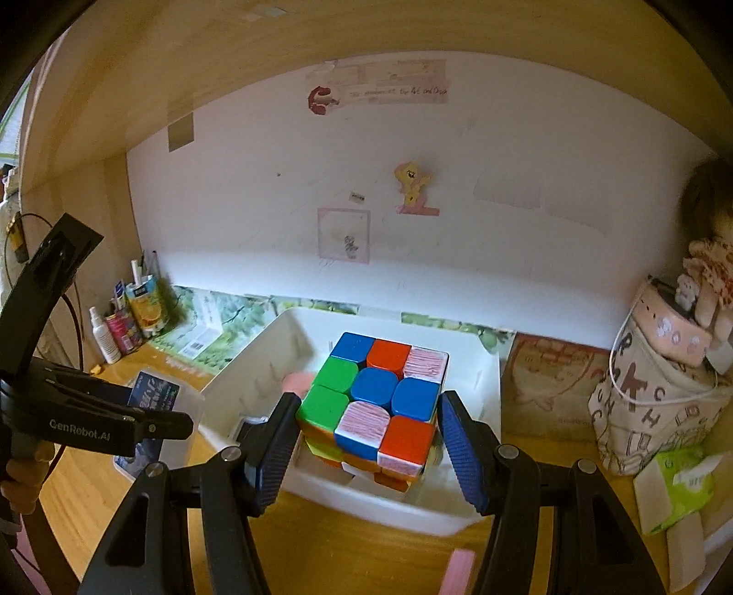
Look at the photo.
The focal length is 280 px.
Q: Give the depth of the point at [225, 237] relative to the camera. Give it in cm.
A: About 40.7cm
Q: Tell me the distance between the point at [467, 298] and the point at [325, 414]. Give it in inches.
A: About 10.9in
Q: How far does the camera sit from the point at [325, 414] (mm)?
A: About 104mm
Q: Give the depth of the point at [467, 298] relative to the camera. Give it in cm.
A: About 33.7cm
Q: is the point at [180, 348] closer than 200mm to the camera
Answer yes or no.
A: No
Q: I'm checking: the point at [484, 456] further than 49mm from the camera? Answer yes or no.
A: Yes
